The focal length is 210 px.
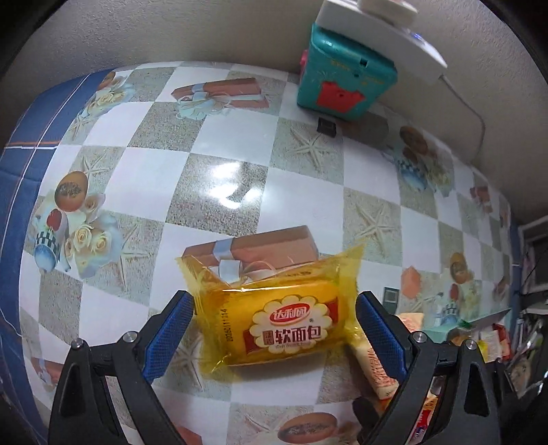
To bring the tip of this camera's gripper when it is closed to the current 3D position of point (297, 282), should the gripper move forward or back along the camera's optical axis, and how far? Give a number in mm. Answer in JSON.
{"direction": "back", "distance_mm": 27}

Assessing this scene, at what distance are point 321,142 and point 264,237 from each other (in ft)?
0.350

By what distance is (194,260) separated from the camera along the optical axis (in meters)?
0.134

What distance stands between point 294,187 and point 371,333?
0.392 feet

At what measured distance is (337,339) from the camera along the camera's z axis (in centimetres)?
10.8

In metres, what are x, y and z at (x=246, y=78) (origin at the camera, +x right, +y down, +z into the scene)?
(-0.030, -0.175, 0.186)

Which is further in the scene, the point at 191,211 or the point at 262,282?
the point at 191,211

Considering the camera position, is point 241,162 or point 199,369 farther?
point 241,162

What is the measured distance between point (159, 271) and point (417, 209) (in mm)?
246

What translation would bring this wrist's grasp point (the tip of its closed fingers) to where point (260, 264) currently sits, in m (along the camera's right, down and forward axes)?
(-0.009, -0.015, 0.014)

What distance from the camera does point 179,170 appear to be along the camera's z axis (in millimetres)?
150

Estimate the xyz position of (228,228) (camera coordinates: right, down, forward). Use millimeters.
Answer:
(-31, -5, 146)

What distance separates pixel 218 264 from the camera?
0.139 m

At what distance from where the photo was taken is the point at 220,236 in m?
0.144

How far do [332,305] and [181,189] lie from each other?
0.131 metres

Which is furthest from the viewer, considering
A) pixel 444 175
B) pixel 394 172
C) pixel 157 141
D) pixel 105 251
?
pixel 444 175

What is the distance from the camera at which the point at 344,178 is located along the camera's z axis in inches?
6.91

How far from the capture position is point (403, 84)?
0.174 metres

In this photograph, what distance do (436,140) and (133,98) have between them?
1.340 ft

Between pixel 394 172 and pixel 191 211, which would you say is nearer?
pixel 191 211

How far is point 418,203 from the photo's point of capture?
0.617 feet

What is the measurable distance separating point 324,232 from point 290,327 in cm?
8.2

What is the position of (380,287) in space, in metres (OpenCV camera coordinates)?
(0.090, 0.044, 0.157)

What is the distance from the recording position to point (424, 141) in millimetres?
217

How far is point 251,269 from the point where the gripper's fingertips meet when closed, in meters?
0.022

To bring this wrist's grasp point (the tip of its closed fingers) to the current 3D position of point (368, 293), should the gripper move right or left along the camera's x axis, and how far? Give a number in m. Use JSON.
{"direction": "right", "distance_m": 0.053}

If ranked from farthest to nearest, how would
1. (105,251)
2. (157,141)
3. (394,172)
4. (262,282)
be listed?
(394,172)
(157,141)
(105,251)
(262,282)
